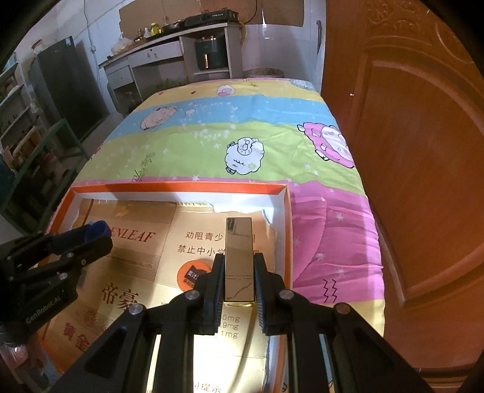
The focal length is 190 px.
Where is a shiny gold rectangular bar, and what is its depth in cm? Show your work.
Location: (239, 250)
Opposite edges: (225, 260), (253, 260)
Size in the image = 253 - 225 = 28 px
Actual size ≈ 1.8 cm
Distance from the camera = focal length × actual size / size in the image = 190 × 1.8 / 28 = 12.2 cm
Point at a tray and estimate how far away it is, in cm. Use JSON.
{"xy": [181, 189], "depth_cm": 17.1}
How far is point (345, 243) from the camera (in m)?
0.15
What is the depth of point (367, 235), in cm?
15.3
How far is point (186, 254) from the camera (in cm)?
15.8
